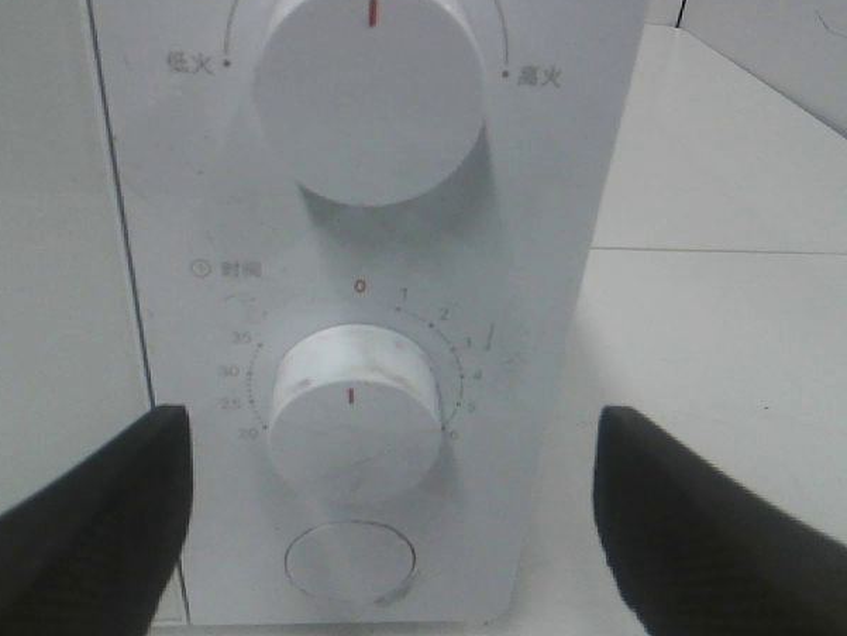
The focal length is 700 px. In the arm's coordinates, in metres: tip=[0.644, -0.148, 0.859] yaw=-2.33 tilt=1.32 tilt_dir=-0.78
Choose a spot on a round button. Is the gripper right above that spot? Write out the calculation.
Round button: pixel (369, 75)
Spot straight below the gripper: below the image
Offset right in the image ≈ -0.008 m
Offset up in the image ≈ 0.026 m
Image right, in the arm's axes = (cos(yaw), sin(yaw)) = (cos(-2.33), sin(-2.33)) = (-0.688, -0.725)
Image up, in the arm's axes = (-sin(yaw), cos(yaw)) = (0.725, -0.688)
Move = offset right * image right + offset up * image up = -0.008 * (-0.688, -0.725) + 0.026 * (0.725, -0.688) = (0.024, -0.012) m
New position = tip + move = (0.644, -0.148) + (0.024, -0.012) = (0.668, -0.160) m
Distance to move = sqrt(0.024^2 + (-0.012)^2) = 0.027 m
Lined up (within 0.02 m)? 0.027 >= 0.02, so no
